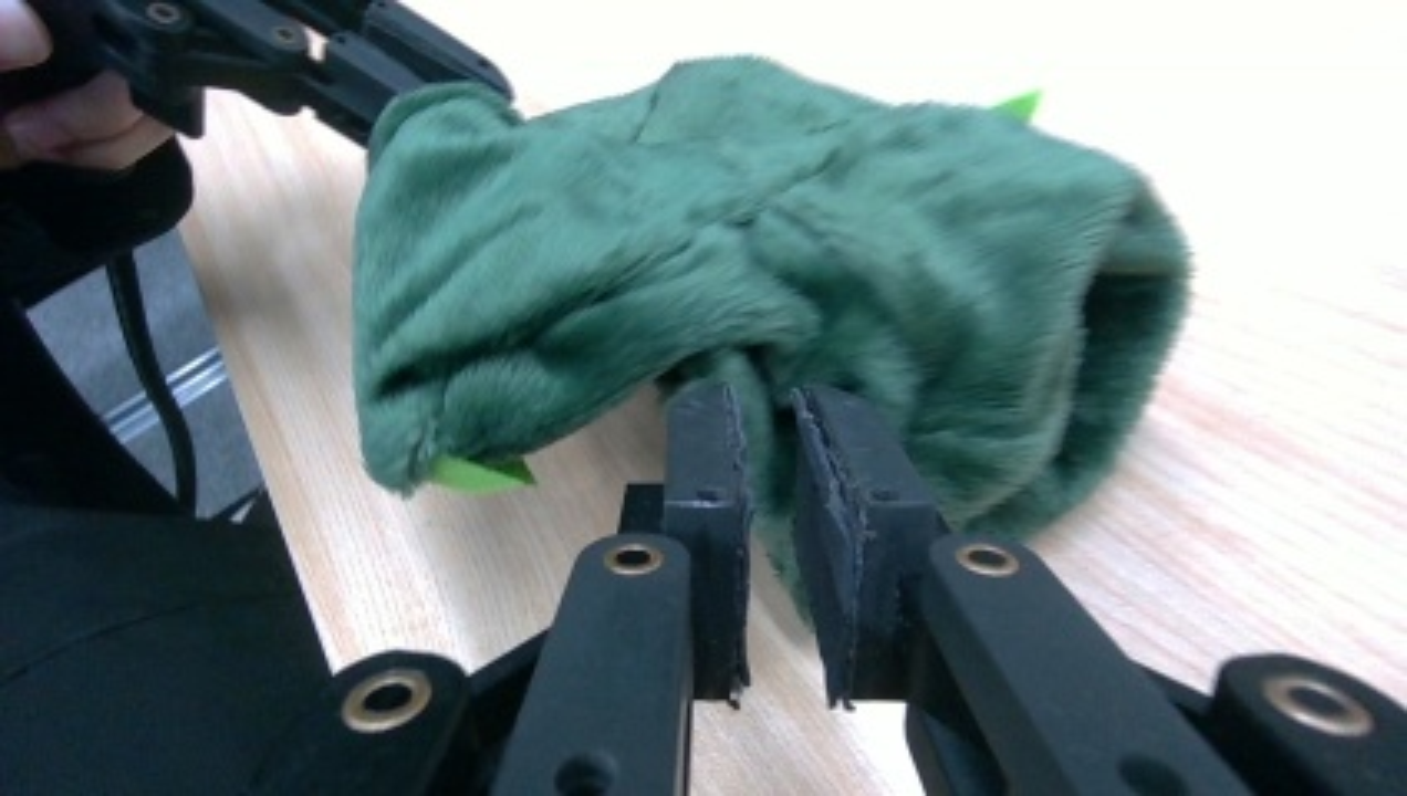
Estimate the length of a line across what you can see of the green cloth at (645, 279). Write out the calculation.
Real span ≈ 16.4 cm
Opposite edges: (355, 259), (1179, 317)
Apparent span = sqrt((1179 - 355)^2 + (317 - 259)^2) = 826 px
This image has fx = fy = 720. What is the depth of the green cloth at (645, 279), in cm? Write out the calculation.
Depth = focal length * real span / apparent span = 720 * 16.4 / 826 = 14.3 cm
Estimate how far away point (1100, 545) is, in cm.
15.7
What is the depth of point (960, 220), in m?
0.13
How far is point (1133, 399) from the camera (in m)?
0.15
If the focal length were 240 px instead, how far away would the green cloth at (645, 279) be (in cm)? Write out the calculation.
Depth = focal length * real span / apparent span = 240 * 16.4 / 826 = 4.8 cm
